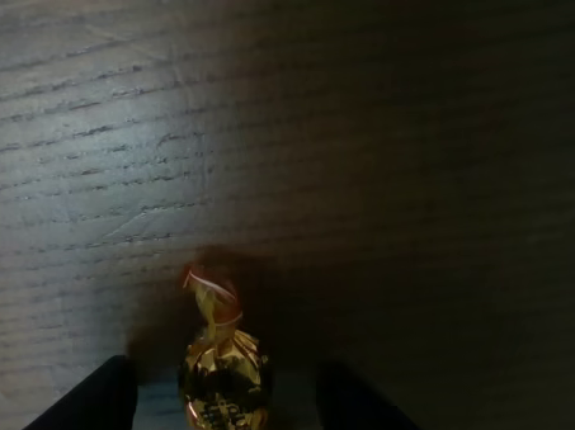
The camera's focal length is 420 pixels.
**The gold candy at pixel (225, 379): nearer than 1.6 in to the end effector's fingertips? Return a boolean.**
True

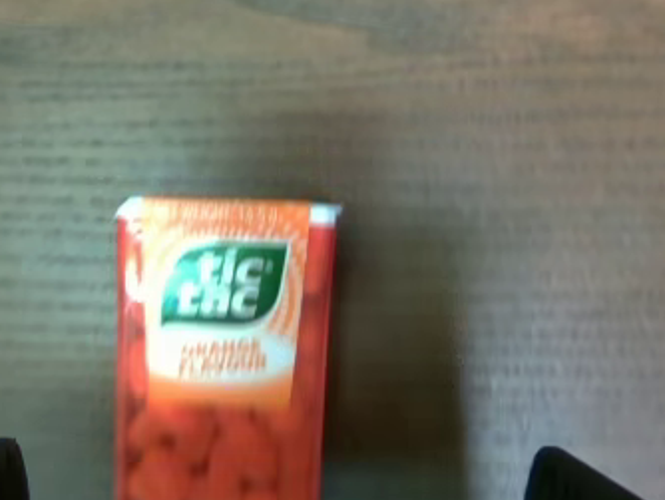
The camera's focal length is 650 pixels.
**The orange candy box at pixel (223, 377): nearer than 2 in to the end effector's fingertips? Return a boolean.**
True

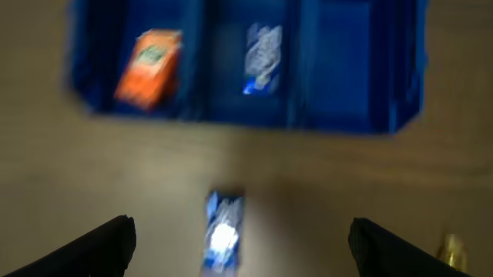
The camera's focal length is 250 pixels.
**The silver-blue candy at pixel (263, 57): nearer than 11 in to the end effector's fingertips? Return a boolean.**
True

